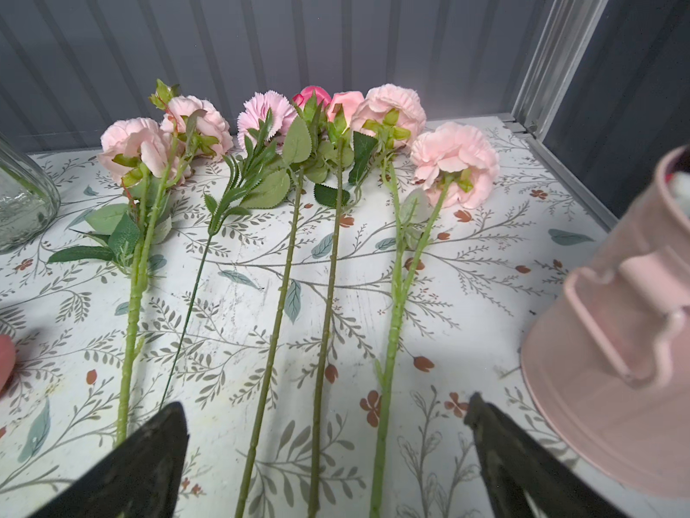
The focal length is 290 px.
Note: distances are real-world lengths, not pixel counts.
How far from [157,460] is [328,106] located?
312 mm

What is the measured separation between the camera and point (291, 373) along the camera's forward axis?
0.179 metres

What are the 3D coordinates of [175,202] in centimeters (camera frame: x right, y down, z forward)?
(-17.4, -5.4, 28.8)

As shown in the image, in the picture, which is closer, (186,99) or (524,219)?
(524,219)

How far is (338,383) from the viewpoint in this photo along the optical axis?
6.88 inches

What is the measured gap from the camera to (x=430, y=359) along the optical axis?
18.4 centimetres

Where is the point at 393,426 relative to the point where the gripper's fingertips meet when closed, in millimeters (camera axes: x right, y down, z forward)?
(29, 36, 64)

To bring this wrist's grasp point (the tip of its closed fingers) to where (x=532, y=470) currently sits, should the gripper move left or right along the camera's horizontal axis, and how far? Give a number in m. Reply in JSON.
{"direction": "right", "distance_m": 0.047}

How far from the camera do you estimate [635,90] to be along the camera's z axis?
0.936 ft

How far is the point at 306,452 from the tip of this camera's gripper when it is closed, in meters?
0.075

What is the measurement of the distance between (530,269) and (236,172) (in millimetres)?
262

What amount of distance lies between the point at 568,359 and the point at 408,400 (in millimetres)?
81

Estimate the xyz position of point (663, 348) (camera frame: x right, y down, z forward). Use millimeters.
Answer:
(104, 27, 100)

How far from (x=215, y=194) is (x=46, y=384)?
18.9 centimetres

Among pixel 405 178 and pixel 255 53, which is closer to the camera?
pixel 405 178

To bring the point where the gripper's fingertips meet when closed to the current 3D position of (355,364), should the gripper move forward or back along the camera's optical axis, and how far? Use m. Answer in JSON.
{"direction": "forward", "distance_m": 0.086}

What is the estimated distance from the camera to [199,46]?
1.075ft

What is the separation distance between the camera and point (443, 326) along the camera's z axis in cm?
19.8

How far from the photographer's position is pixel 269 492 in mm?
142

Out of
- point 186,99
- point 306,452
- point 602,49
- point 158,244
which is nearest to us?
point 306,452

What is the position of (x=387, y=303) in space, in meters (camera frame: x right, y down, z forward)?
(0.030, 0.029, 0.209)

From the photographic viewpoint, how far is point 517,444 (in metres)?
0.076

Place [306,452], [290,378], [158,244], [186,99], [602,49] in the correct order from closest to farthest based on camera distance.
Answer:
[306,452] → [290,378] → [158,244] → [186,99] → [602,49]

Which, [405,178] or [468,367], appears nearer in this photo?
[468,367]

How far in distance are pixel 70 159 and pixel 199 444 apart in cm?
39.1

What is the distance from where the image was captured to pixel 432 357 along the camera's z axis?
0.184m

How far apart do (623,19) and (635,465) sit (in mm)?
372
